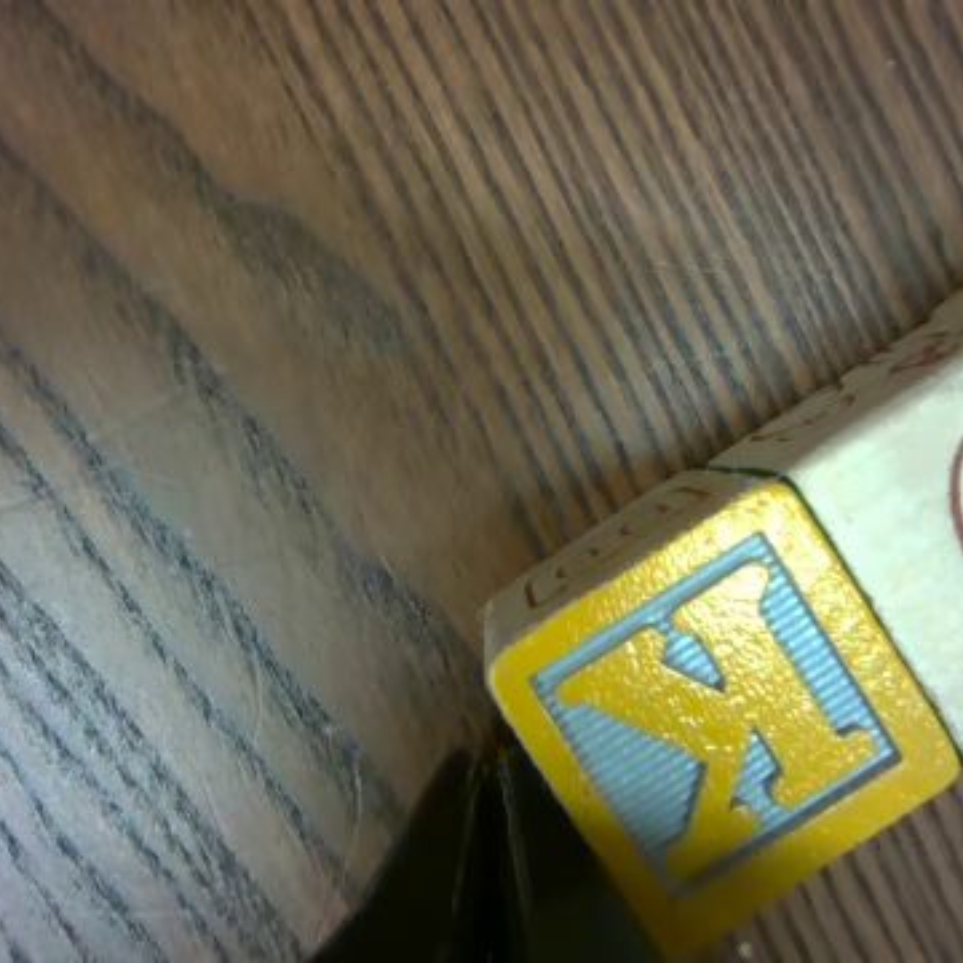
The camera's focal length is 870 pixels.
<question>Sliding the yellow block at <712, 699> straight sideways out of the frame, which way is the longer trip, left or right?</question>
<answer>left</answer>
<question>Looking at a transparency of this image from the side where it reads correctly, is the yellow block at <712, 699> to the left or right?</question>
<answer>right</answer>
